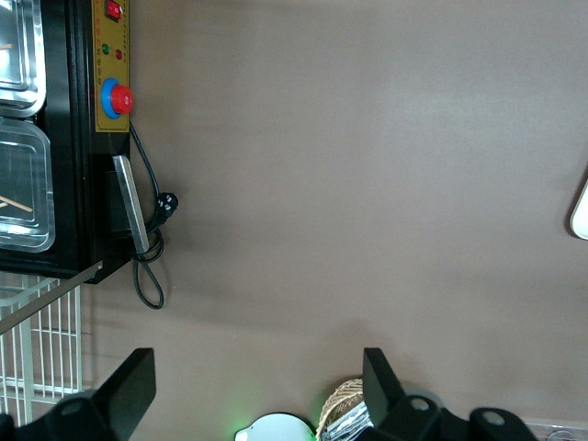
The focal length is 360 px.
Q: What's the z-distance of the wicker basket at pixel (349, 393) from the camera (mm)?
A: 646 mm
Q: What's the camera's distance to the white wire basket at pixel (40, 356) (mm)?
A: 703 mm
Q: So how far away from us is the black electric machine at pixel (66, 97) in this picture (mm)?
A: 449 mm
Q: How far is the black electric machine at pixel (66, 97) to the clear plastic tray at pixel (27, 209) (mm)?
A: 170 mm
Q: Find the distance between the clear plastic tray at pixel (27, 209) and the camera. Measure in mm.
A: 495 mm
